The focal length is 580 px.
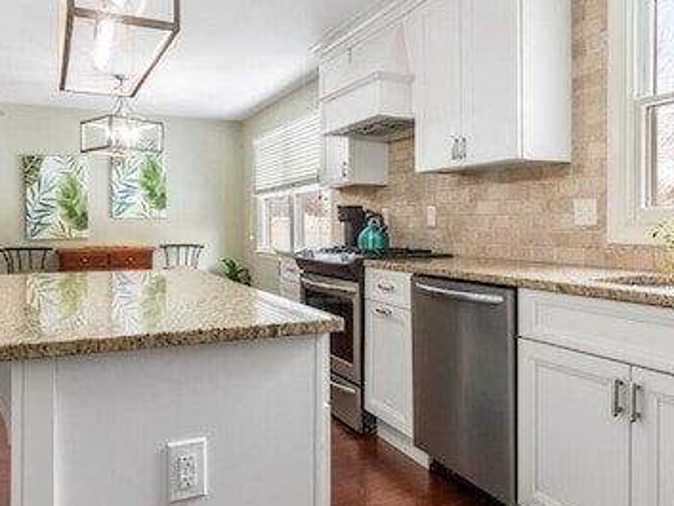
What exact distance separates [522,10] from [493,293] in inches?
48.7

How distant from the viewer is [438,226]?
3.57 meters

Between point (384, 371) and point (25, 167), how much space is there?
5.00m

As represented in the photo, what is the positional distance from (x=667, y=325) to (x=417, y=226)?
2232 mm

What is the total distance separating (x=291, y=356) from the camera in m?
1.36

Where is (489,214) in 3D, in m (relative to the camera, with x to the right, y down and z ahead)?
(0.81, -0.21, 3.13)

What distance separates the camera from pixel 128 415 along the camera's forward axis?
3.94 ft

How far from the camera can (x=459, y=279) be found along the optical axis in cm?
237

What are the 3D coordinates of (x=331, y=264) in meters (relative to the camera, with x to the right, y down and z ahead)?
(-0.03, 0.06, 3.28)

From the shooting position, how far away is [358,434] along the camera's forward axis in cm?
321

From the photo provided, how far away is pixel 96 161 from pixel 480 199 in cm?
482

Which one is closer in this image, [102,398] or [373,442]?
[102,398]

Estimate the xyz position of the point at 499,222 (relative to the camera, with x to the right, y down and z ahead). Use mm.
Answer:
(841, -164, 3053)

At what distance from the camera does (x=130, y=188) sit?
259 inches

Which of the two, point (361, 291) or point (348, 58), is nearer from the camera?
point (361, 291)

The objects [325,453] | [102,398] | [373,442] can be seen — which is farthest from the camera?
[373,442]

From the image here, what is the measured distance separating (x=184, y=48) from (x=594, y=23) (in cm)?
292

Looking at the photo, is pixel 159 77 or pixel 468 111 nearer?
pixel 468 111

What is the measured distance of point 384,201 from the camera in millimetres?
4171

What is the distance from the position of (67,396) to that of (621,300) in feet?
4.88

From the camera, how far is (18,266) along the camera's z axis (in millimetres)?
6126

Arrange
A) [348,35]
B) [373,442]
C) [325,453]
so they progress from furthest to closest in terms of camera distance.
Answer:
[348,35]
[373,442]
[325,453]

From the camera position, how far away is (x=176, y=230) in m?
6.86
